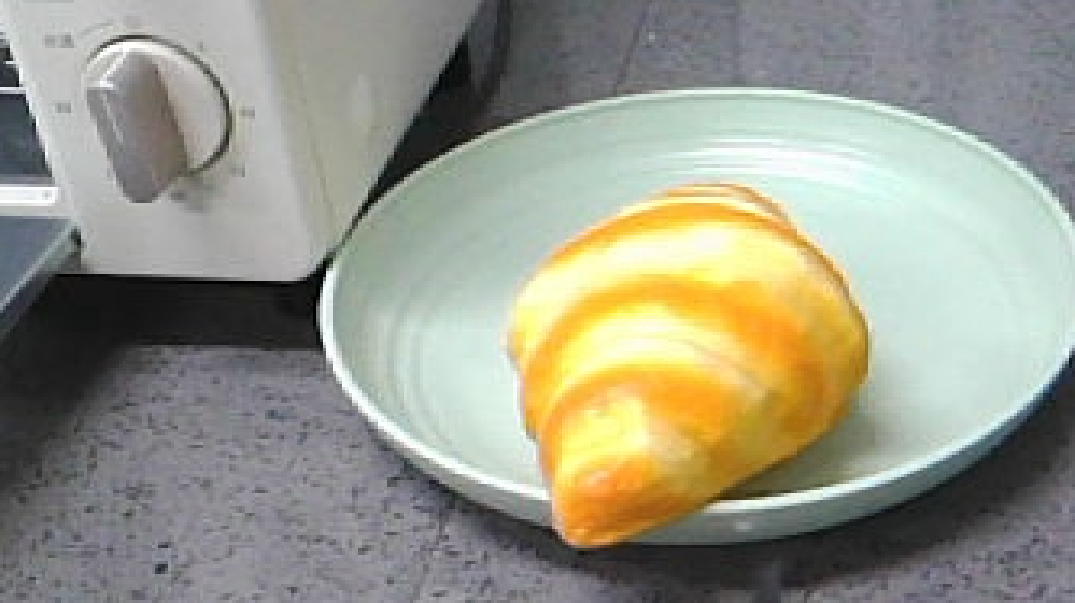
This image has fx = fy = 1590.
check: width of the bread @ (689, 343) < 0.05 m? (Y/N) N.
I'm trying to figure out if the plate @ (960, 253) or the bread @ (689, 343) is closer to the camera. Which? bread
